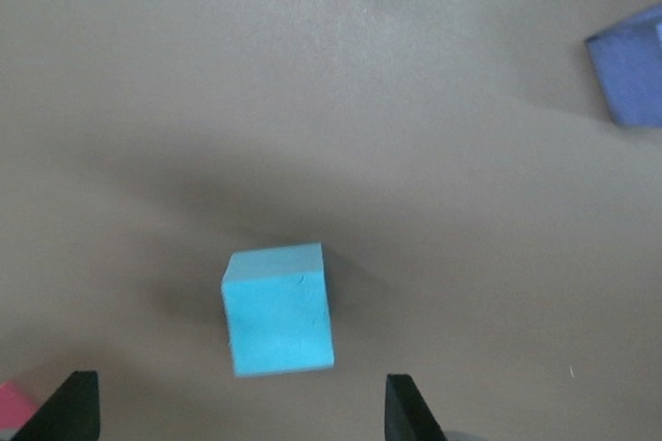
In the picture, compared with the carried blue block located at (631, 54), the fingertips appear lower.
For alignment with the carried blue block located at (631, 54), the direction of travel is right.
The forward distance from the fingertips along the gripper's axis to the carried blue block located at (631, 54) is 4.5 inches.
